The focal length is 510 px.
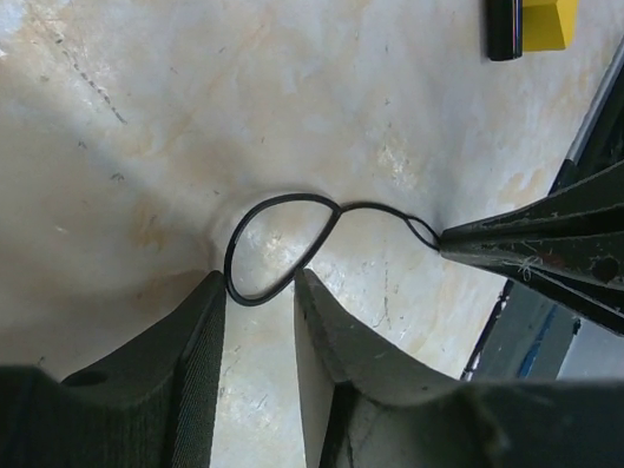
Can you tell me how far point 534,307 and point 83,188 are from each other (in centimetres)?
28.8

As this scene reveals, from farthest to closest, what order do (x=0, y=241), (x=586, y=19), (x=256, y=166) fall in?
(x=586, y=19)
(x=256, y=166)
(x=0, y=241)

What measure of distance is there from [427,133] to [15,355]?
17.1 cm

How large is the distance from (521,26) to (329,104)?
0.113 metres

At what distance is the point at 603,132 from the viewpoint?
34.8 cm

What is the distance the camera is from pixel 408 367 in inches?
3.27

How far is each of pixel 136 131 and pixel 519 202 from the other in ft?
0.760

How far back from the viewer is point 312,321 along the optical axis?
4.14 inches

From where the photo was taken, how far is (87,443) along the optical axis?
0.039 metres

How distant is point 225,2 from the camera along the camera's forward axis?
0.134 m

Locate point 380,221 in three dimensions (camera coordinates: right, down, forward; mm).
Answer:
(26, -5, 205)

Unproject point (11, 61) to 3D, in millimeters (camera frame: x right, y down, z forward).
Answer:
(-63, -36, 99)

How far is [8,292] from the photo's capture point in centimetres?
10.8

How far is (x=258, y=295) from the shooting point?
0.541ft

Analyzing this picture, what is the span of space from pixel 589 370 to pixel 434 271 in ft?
0.834

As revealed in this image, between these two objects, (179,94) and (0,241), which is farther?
(179,94)

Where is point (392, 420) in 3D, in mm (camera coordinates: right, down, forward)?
(7, 17, 47)

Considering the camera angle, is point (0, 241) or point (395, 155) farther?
point (395, 155)

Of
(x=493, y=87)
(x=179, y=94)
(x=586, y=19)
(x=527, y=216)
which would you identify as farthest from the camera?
(x=586, y=19)

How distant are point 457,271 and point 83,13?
8.07 inches

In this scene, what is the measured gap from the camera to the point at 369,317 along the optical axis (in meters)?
0.213

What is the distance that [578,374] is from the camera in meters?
0.409

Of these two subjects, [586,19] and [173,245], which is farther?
[586,19]
